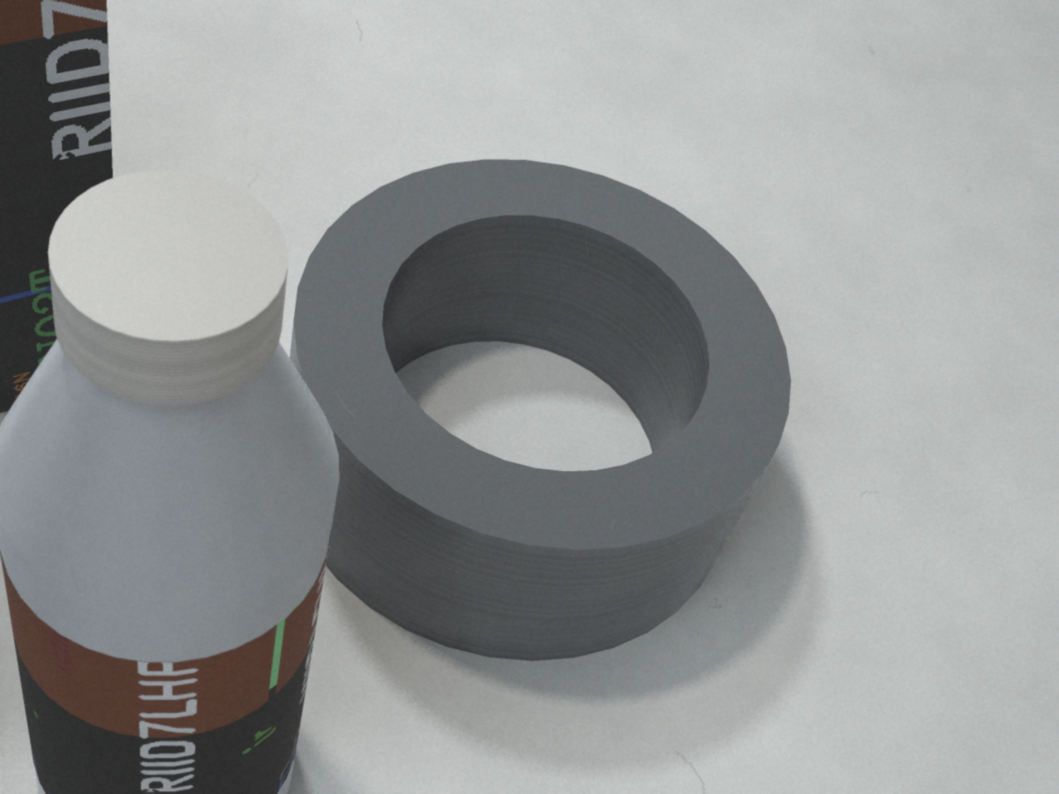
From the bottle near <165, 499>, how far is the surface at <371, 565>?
5.1 inches
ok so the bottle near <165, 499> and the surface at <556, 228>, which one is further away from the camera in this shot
the surface at <556, 228>
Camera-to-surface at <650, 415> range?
15.1 inches
